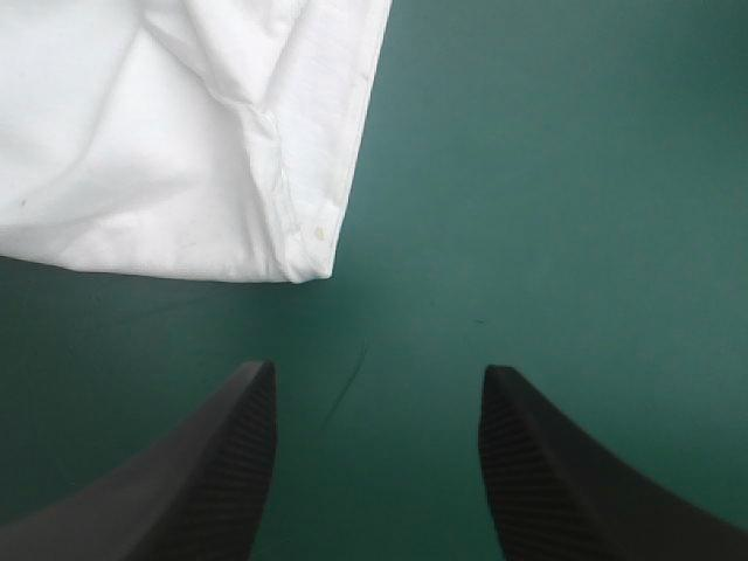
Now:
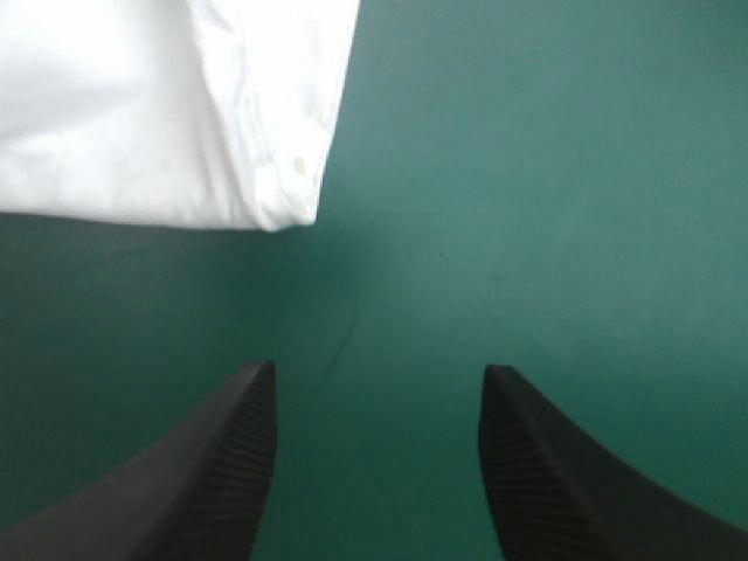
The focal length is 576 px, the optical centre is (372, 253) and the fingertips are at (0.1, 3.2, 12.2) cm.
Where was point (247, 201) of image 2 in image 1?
[279, 260]
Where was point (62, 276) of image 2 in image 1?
[132, 322]
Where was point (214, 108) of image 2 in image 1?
[256, 192]
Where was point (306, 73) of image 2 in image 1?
[325, 165]
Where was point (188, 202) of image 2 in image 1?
[234, 262]
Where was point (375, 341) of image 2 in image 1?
[378, 377]
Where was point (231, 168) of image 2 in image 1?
[268, 236]
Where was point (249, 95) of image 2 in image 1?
[283, 183]
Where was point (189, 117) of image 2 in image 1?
[237, 199]
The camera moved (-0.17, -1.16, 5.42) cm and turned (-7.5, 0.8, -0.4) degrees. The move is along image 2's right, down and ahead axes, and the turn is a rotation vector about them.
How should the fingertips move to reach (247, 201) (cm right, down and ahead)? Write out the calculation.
In image 1: (279, 260)
Lens distortion: small
With the camera's turn undone = (279, 260) rotated by (7.5, -0.8, 0.4) degrees = (270, 184)
Shift in x = 270 − 247 = 23 px
Pixels from centre = 270 − 372 = -102 px
Depth = (focal length × move right − pixels from centre × move ahead) / shift = (576 × (-0.17) − (-102) × 5.42) / 23 = (-97.92 − (-552.84)) / 23 = 454.92 / 23 = 19.8 cm
Right of the camera = (x − centre x) × depth / focal length = (247 − 372) × 19.8 / 576 = -4.3 cm
Down from the camera = (y − centre y) × depth / focal length = (201 − 253) × 19.8 / 576 = -1.8 cm
Offset = (right, down, depth) − fingertips = (-4.3, -1.8, 19.8) − (0.1, 3.2, 12.2) = (-4.4, -5.0, 7.6) cm
Would closing now pinch that exact spot? no
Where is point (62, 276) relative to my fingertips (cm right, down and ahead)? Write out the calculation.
In image 1: (132, 322)
Lens distortion: small
With the camera's turn undone = (132, 322) rotated by (7.5, -0.8, 0.4) degrees = (124, 245)
Shift in x = 124 − 62 = 62 px
Pixels from centre = 124 − 372 = -248 px
Depth = (focal length × move right − pixels from centre × move ahead) / shift = (576 × (-0.17) − (-248) × 5.42) / 62 = (-97.92 − (-1344.16)) / 62 = 1246.24 / 62 = 20.1 cm
Right of the camera ≈ -10.7 cm
Down from the camera ≈ 0.8 cm
Offset = (right, down, depth) − fingertips = (-10.7, 0.8, 20.1) − (0.1, 3.2, 12.2) = (-10.8, -2.4, 7.9) cm
Would closing now pinch that exact spot? no
